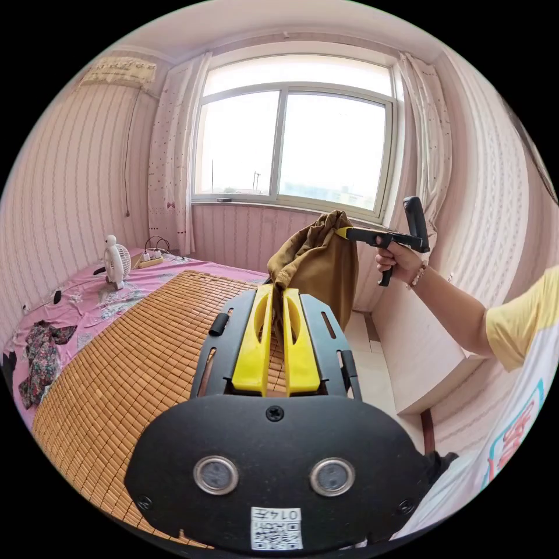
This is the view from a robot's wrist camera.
Checking: how far is point 272,205 from my camera right now?
[A] 238 cm
[B] 86 cm
[C] 121 cm
[D] 169 cm

[C] 121 cm

Checking: how far is point 335,372 from my camera right now?
[A] 25 cm
[B] 49 cm
[C] 6 cm
[D] 13 cm

[C] 6 cm

Checking: how far is point 319,356 from my camera right now?
[A] 4 cm
[B] 25 cm
[C] 7 cm
[D] 13 cm

[C] 7 cm

